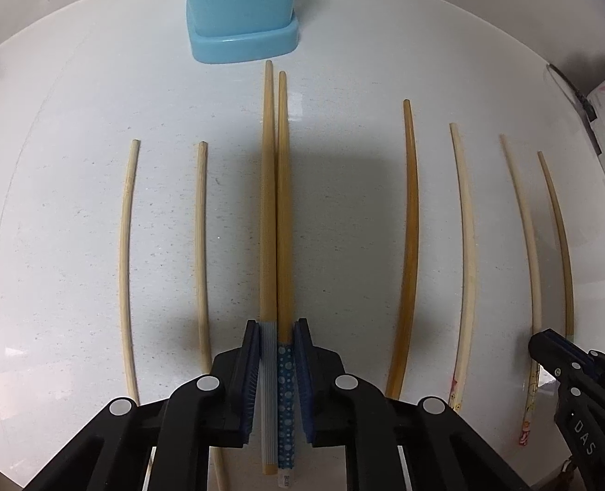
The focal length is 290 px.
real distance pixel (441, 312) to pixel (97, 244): 19.4 cm
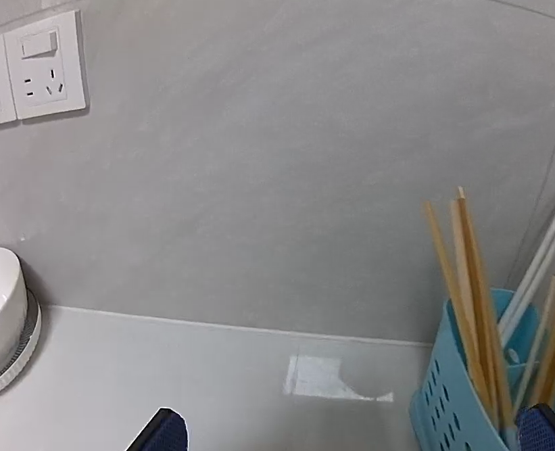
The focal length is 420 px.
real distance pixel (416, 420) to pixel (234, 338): 20.5 cm
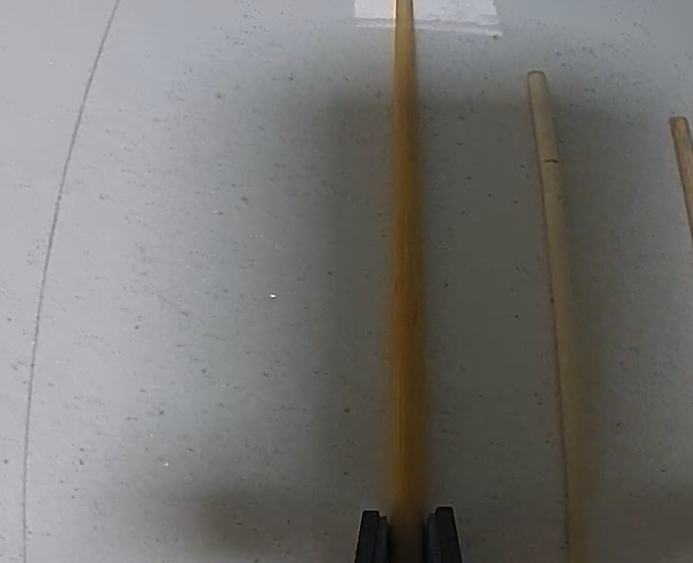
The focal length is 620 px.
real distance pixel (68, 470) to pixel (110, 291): 4.4 cm
